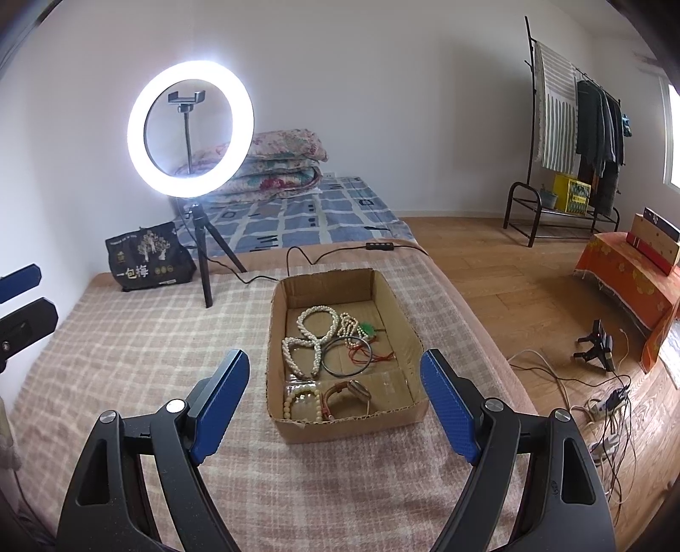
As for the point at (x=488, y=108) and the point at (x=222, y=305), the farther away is the point at (x=488, y=108).
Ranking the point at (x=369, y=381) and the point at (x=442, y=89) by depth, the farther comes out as the point at (x=442, y=89).
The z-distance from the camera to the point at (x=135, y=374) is 32.0 centimeters.
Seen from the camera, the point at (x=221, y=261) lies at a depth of 62.3 centimeters.
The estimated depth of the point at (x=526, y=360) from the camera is 67.2 centimeters.
